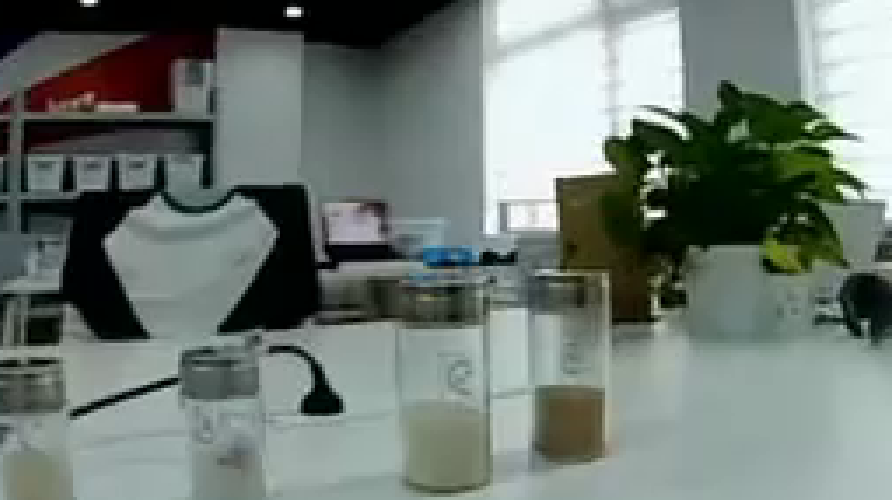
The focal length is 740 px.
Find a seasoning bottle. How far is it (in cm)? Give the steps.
Position in the image: (439, 305)
Edges: (400, 382), (487, 382)
Apparent size = 487 − 400 = 87 px
True size ≈ 4.9 cm
Distance from the camera = focal length × true size / apparent size = 740 × 4.9 / 87 = 41.7 cm
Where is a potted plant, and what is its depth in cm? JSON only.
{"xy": [725, 194], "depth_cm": 97.9}
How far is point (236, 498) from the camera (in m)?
0.360
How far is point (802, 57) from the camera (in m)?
2.537
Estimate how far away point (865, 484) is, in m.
0.375
